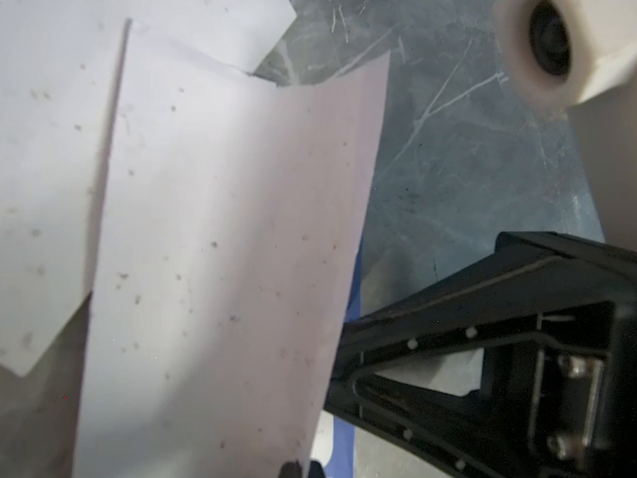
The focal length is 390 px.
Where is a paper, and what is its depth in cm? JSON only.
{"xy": [241, 161], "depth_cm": 10.9}
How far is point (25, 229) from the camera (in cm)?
8.0
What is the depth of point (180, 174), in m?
0.099
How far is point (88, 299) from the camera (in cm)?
8.6
